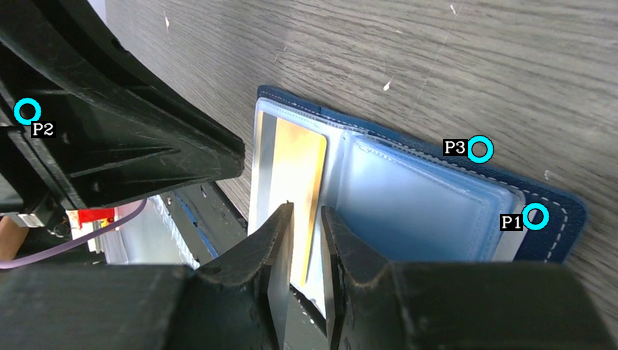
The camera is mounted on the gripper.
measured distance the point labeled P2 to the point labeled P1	17.6 centimetres
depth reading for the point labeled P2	11.8 centimetres
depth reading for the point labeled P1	8.7 centimetres
